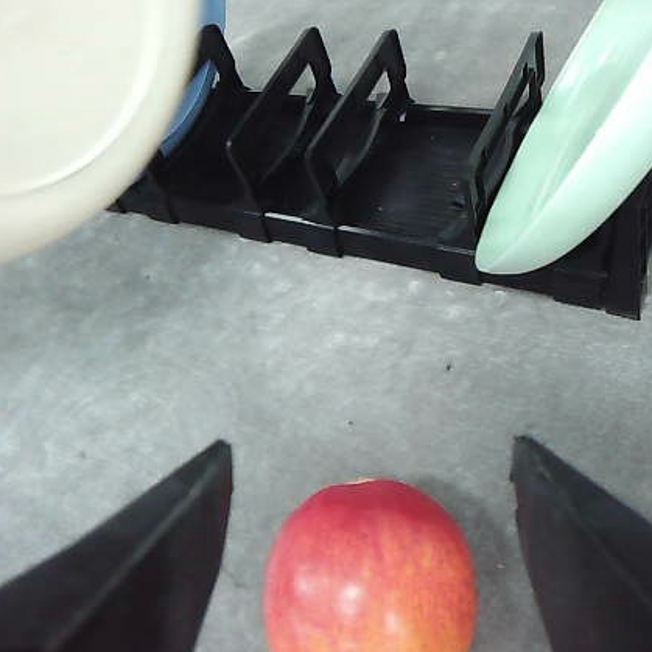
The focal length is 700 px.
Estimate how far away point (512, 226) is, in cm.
32.2
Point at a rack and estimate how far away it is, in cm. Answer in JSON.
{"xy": [403, 179], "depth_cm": 42.4}
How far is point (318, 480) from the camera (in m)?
0.33
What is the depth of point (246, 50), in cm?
57.3
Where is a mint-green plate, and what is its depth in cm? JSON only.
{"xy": [629, 86], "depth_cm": 21.5}
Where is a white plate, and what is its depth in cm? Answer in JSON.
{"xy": [16, 70], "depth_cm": 29.0}
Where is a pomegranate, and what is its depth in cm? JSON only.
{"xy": [371, 573], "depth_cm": 23.0}
